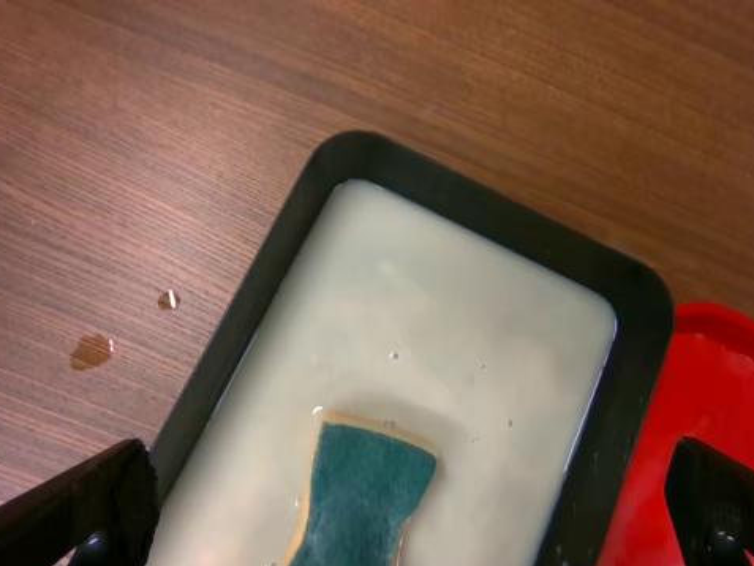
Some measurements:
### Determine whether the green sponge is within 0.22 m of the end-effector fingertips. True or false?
True.

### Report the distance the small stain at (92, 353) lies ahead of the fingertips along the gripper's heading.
Approximately 0.133 m.

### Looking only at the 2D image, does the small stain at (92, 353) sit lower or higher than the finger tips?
Higher.

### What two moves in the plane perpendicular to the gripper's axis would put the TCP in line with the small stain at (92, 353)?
Left 0.152 m / down 0.064 m.

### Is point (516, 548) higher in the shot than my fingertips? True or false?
False.

